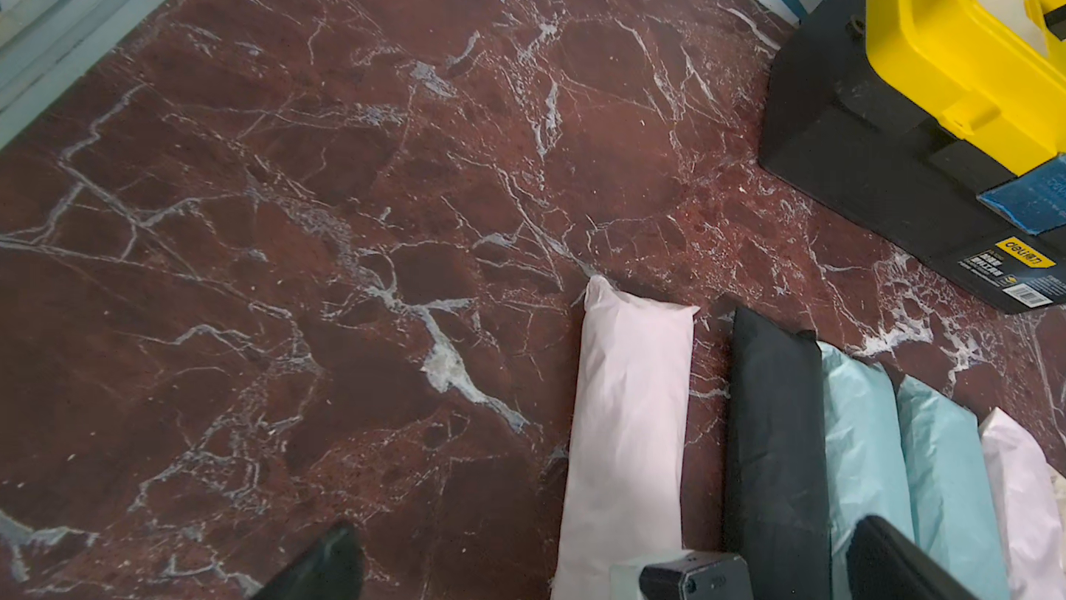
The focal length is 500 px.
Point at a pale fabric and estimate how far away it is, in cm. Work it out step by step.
Pixel: (620, 522)
Edge pixels: (567, 484), (679, 497)
Size in pixels = sqrt((679 - 567)**2 + (497 - 484)**2) = 113 px
Physical size ~ 5.9 cm
Depth = focal length * physical size / size in pixels = 500 * 5.9 / 113 = 26.1 cm
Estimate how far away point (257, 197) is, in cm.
26.8
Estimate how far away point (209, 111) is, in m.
0.27
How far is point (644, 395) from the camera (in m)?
0.28
